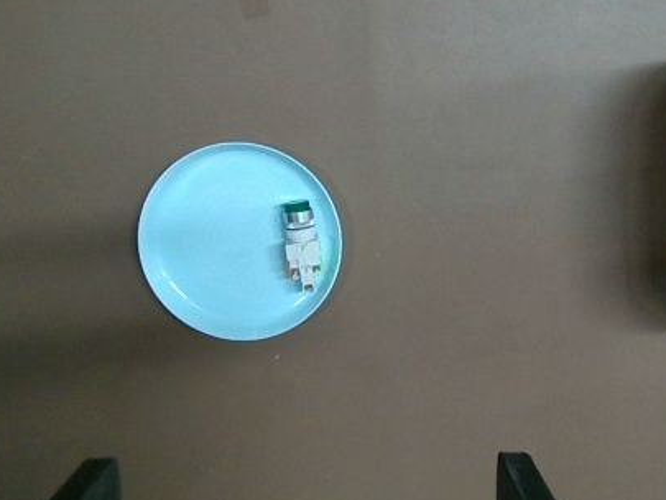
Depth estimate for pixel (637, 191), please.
22.9 in
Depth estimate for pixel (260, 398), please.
25.0 in
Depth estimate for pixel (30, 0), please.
21.7 in
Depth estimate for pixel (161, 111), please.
22.5 in
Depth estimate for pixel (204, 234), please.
23.4 in
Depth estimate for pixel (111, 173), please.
23.0 in
